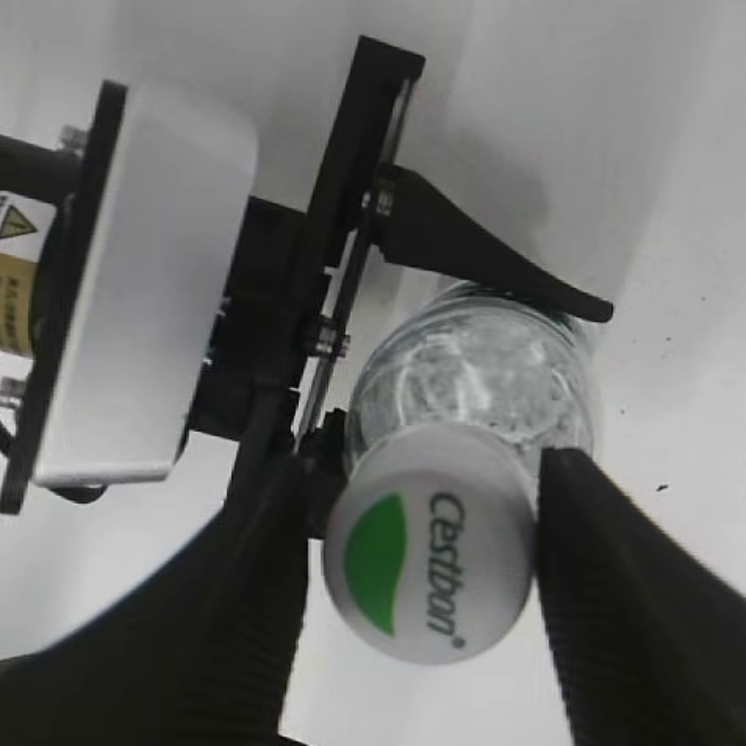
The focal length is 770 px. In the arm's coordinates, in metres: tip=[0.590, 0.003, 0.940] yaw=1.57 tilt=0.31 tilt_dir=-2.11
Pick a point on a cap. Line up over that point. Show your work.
Cap: at (427, 566)
Where the gripper would land: (423, 507)
Gap right in the picture ≈ 0.004 m
Gap up in the picture ≈ -0.002 m
Picture right, in the arm's axes = (cos(yaw), sin(yaw)) = (cos(1.57), sin(1.57)) = (0.001, 1.000)
Picture up, in the arm's axes = (-sin(yaw), cos(yaw)) = (-1.000, 0.001)
Move = gap right * picture right + gap up * picture up = 0.004 * (0.001, 1.000) + (-0.002) * (-1.000, 0.001) = (0.002, 0.004) m
Goal = tip + move = (0.590, 0.003) + (0.002, 0.004) = (0.592, 0.007) m
Distance to move = sqrt(0.002^2 + 0.004^2) = 0.004 m
Lined up before the move (within 0.02 m)? 0.004 < 0.02, so yes
